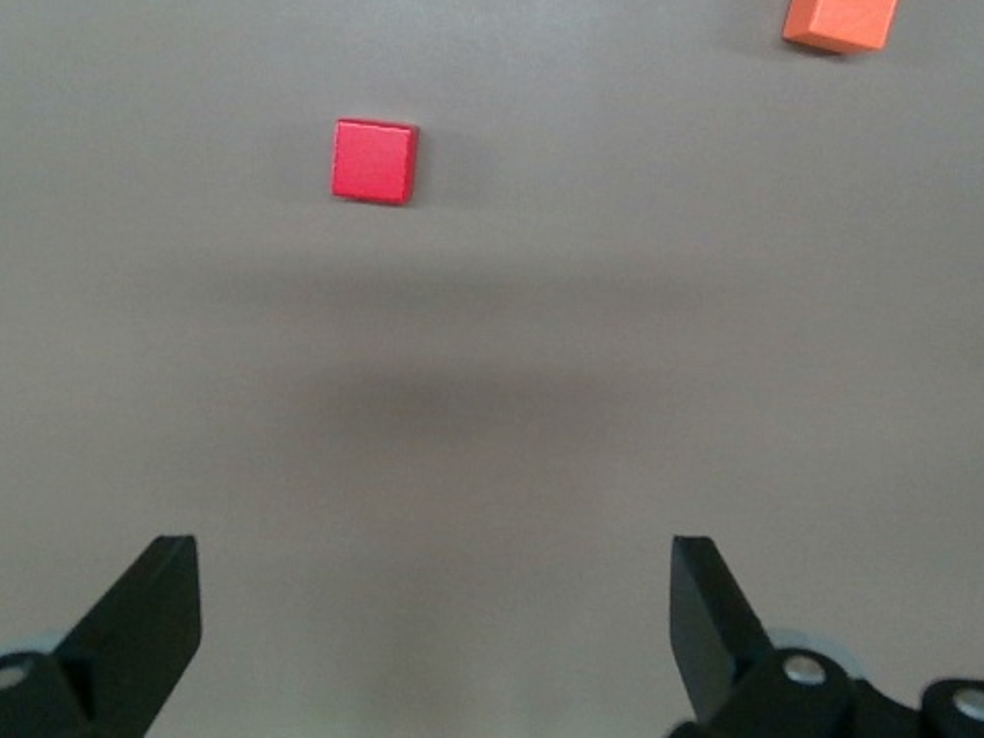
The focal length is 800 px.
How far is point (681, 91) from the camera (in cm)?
54.8
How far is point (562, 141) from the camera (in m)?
0.554
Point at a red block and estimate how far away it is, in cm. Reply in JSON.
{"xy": [372, 151], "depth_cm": 51.0}
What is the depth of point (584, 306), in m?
0.577
